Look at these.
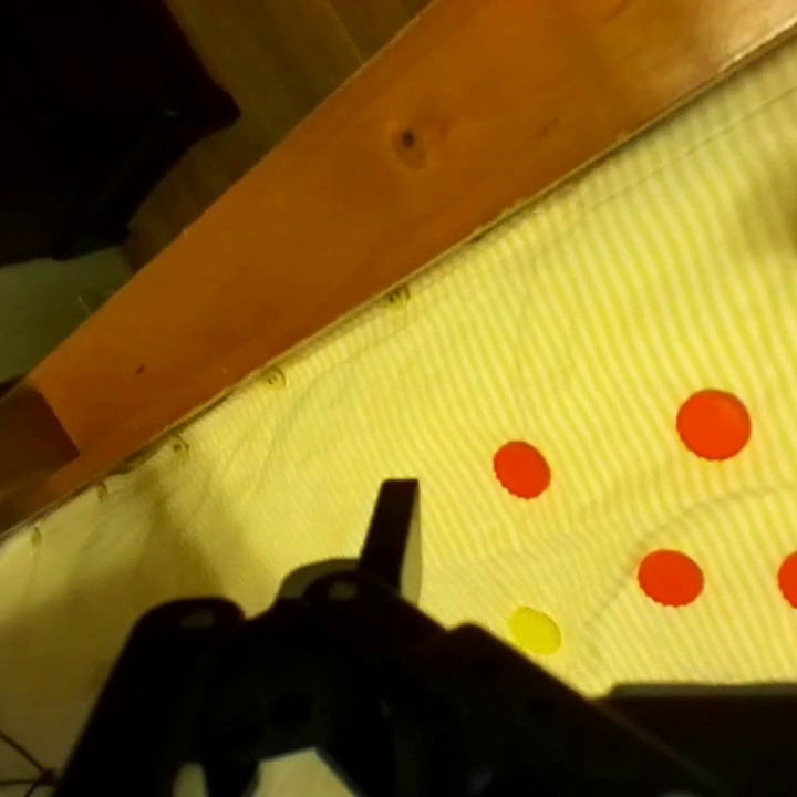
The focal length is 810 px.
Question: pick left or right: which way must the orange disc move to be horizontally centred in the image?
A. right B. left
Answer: B

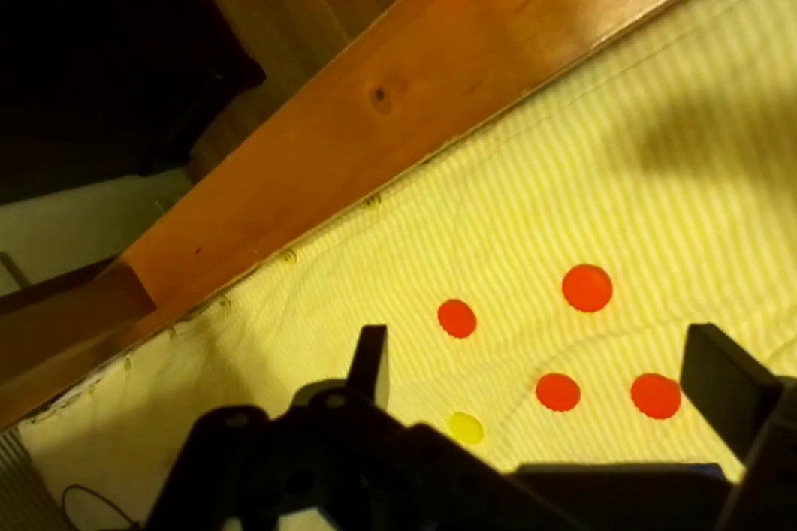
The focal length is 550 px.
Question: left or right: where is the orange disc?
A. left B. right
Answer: B

